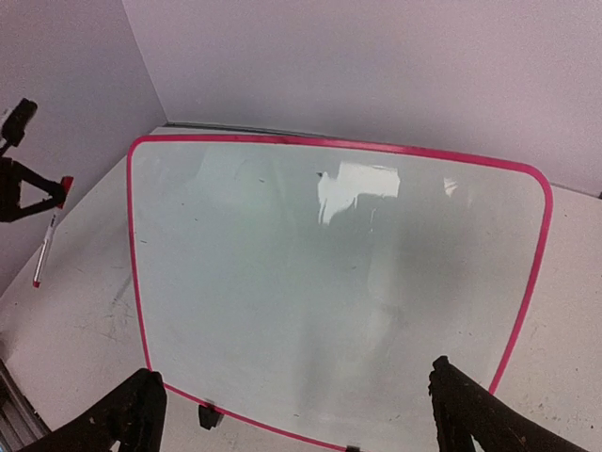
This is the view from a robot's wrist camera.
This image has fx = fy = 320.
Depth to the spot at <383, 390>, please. ~23.7 centimeters.
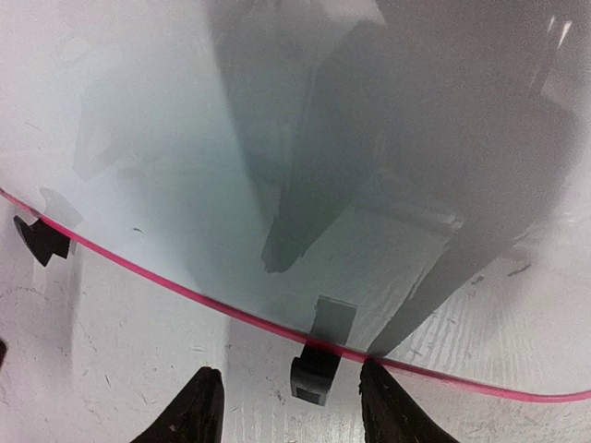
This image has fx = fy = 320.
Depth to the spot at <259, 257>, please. ~13.2 centimeters.
